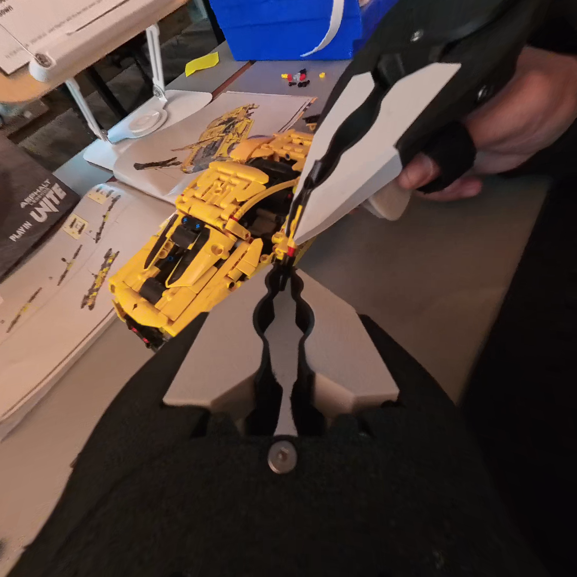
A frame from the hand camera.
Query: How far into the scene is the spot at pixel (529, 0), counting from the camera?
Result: Approx. 0.094m.
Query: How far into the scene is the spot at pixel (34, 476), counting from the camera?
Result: Approx. 0.186m.
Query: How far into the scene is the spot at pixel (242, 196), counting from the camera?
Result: Approx. 0.185m.
